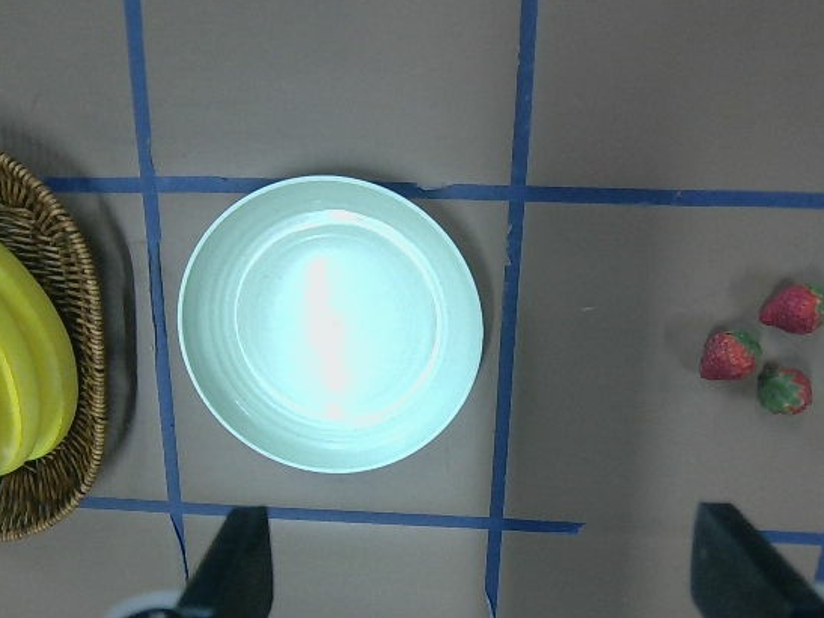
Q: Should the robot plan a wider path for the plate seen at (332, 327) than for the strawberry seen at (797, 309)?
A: yes
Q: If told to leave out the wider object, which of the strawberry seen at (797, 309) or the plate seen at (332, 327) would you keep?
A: the strawberry
